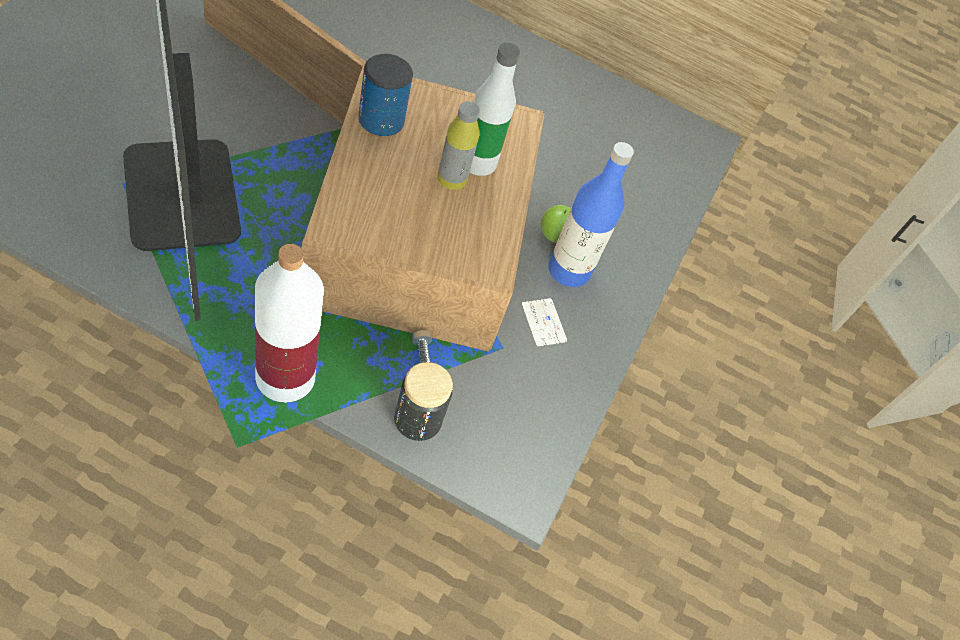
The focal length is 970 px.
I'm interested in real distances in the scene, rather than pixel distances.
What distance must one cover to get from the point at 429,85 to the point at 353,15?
399 mm

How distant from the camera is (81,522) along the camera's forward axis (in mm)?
2187

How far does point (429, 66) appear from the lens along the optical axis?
73.82 inches

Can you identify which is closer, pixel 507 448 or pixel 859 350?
pixel 507 448

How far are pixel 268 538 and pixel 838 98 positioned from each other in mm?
2523

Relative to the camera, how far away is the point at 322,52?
165.4 cm

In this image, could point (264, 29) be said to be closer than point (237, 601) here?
Yes

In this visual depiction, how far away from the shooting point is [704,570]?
7.900ft

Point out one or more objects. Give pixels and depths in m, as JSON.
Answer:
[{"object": "bottle", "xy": [287, 326], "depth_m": 1.261}]

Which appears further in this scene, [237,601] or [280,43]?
[237,601]

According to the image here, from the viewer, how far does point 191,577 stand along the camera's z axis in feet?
7.11

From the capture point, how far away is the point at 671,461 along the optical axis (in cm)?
255.7

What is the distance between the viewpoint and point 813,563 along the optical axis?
97.43 inches

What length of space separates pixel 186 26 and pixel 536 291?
2.724 feet

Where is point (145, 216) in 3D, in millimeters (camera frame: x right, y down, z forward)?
(-533, -165, 1553)

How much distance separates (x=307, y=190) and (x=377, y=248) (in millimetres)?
303

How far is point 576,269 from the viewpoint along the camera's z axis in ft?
5.28

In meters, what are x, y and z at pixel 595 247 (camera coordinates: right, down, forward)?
(0.185, -0.116, 1.562)
